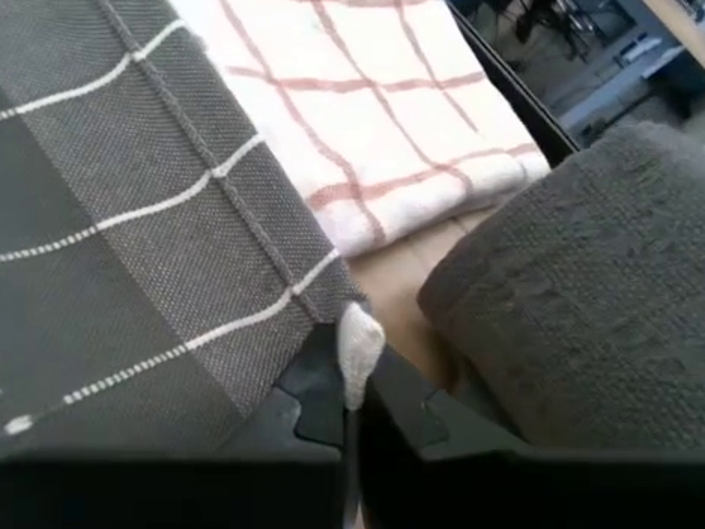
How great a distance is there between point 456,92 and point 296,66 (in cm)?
10.9

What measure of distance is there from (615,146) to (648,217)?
2.4 centimetres

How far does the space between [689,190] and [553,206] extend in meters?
0.035

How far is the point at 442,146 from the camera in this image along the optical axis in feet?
0.777

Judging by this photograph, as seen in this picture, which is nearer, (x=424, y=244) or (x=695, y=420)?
(x=695, y=420)

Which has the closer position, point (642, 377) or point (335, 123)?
point (642, 377)

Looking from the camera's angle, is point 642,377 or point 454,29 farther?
point 454,29

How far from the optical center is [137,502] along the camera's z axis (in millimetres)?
34

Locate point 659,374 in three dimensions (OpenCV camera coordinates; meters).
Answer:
(0.078, 0.028, 0.133)

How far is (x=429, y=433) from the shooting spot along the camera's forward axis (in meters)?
0.061

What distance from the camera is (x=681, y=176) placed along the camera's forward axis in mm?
148

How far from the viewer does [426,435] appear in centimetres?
6.2

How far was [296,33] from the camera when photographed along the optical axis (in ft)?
0.697

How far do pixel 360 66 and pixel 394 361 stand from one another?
0.184 m

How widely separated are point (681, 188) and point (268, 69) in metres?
0.143

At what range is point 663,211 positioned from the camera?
0.143m

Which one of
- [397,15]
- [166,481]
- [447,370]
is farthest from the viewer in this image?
[397,15]

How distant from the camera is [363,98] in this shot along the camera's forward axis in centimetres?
22.0

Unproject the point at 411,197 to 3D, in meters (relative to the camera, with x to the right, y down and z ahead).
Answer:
(0.023, -0.027, 0.198)

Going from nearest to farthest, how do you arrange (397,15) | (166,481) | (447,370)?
(166,481) → (447,370) → (397,15)

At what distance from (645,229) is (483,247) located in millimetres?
43

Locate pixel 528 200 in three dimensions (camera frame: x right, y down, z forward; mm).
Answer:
(54, -20, 158)

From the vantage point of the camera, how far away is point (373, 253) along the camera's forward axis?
7.32 inches
